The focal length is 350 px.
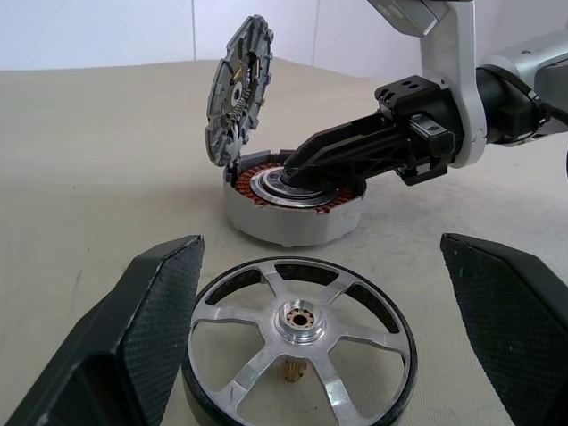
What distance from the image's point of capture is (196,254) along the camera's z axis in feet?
0.314

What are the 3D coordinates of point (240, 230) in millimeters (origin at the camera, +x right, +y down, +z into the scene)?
(-28, 12, 228)

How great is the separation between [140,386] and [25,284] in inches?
6.04

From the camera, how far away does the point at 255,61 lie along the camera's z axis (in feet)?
0.708

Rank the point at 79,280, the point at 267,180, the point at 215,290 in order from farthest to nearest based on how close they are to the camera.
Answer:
the point at 267,180
the point at 79,280
the point at 215,290

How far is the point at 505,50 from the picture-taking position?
214mm

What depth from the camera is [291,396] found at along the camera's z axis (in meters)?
0.134

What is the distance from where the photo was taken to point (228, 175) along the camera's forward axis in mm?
230

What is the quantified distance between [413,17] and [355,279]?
0.448ft

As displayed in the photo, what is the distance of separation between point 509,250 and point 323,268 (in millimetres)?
90

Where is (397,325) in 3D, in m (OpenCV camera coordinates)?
(0.045, 0.044, 0.136)

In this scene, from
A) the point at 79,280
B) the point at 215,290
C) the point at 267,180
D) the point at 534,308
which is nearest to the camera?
the point at 534,308

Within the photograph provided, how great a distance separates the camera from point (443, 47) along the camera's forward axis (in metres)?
0.192

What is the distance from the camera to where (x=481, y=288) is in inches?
3.24

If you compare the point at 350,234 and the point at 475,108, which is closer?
the point at 475,108

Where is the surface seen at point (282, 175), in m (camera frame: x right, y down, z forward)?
(-0.001, -0.025, 0.232)

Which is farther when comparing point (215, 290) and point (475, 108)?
point (475, 108)

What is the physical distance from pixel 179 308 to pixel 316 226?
0.421 ft

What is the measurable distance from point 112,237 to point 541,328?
214 millimetres

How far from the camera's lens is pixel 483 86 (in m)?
0.203

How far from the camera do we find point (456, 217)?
268mm

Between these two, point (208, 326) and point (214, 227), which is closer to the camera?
point (208, 326)

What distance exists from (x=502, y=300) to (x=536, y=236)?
0.227m
